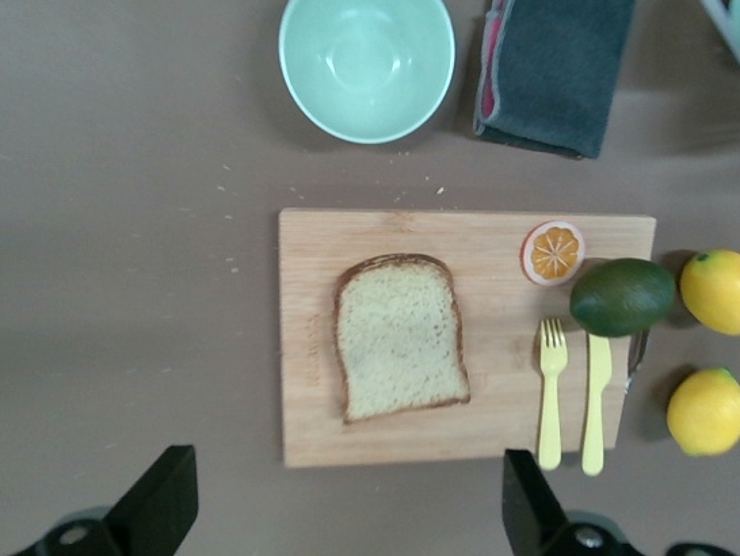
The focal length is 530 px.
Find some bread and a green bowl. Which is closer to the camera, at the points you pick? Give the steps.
Bread: pixel (396, 308), depth ≈ 44.8 cm
Green bowl: pixel (366, 44), depth ≈ 39.1 cm
Comparison: 39.1 < 44.8
Closer to the camera: green bowl
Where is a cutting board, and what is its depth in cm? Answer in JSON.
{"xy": [502, 305], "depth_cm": 46.4}
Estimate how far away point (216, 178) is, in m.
0.416
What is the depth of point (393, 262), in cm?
43.5
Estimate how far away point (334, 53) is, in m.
0.387
